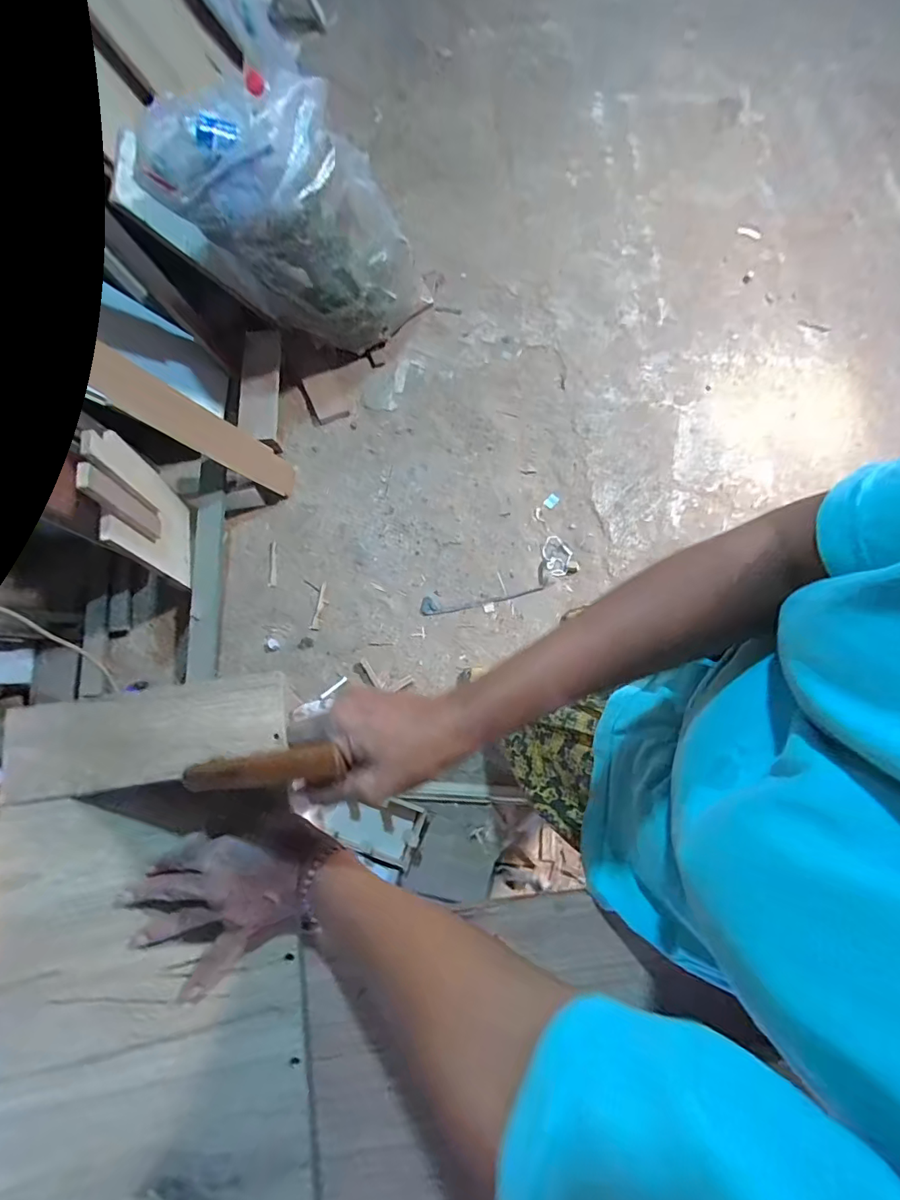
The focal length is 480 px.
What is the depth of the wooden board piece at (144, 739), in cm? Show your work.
Opposite edges: (1, 756), (288, 715)
Physical size ~ 23.9 cm
Size in pixels = sqrt((288 - 1)**2 + (756 - 715)**2) = 290 px
Distance = focal length * physical size / size in pixels = 480 * 23.9 / 290 = 39.6 cm
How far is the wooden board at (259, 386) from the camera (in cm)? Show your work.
Opposite edges: (264, 330), (259, 441)
Physical size ~ 29.8 cm
Size in pixels = sqrt((264 - 259)**2 + (441 - 330)**2) = 111 px
Distance = focal length * physical size / size in pixels = 480 * 29.8 / 111 = 128.9 cm
